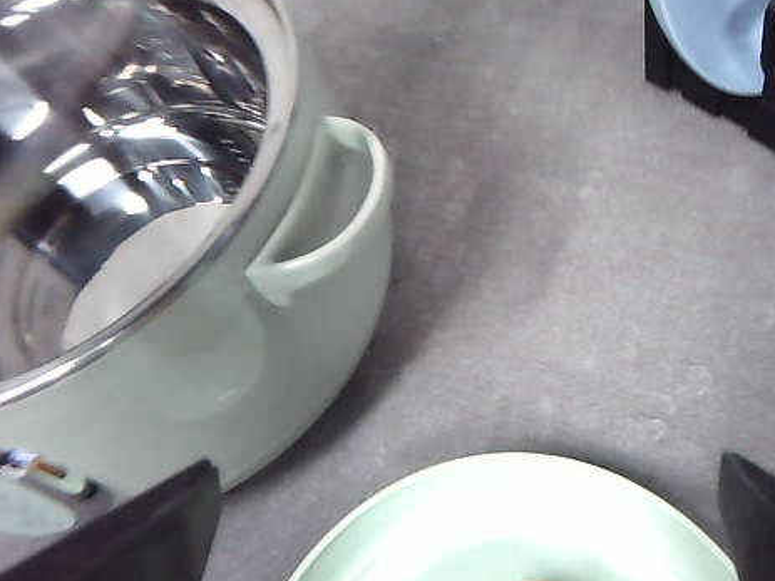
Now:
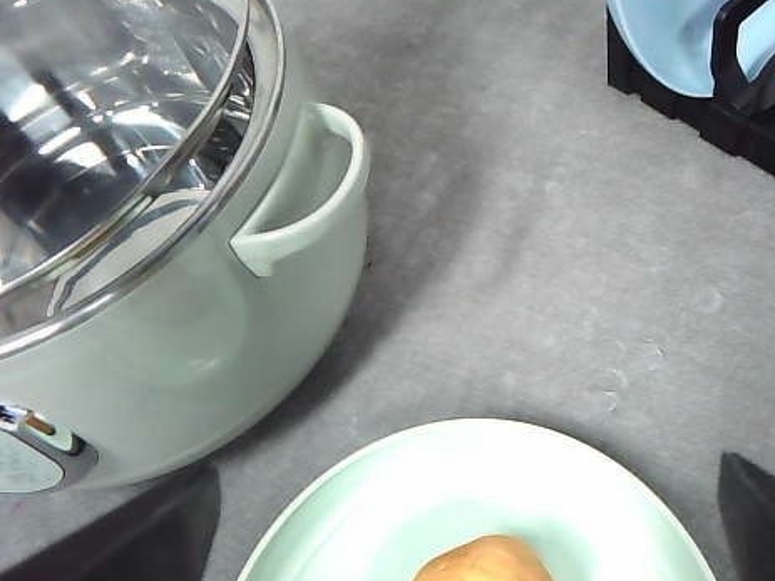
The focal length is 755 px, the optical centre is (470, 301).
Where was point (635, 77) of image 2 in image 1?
[675, 73]
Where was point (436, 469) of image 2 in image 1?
[469, 506]
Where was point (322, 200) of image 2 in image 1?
[342, 223]
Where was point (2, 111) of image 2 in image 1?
[4, 130]
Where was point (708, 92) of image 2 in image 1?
[758, 89]
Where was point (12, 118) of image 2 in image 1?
[16, 136]
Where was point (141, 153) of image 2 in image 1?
[155, 168]
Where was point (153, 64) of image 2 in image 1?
[162, 74]
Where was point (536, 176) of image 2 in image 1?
[570, 183]
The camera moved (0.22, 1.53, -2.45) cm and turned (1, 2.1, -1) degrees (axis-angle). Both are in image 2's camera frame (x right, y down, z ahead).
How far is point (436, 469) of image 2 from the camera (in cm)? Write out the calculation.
In image 1: (469, 506)
Lens distortion: small
Without the rotation = (469, 506) rotated by (-1, -2.1, 1) degrees = (438, 520)
Disparity in y = 520 − 469 = 51 px
Pixels from centre = 520 − 301 = 219 px
Depth = (focal length × move down − pixels from centre × move ahead) ÷ disparity = (755 × 1.53 − 219 × (-2.45)) ÷ 51 = (1155.15 − (-536.55)) ÷ 51 = 1691.7 ÷ 51 = 33.2 cm
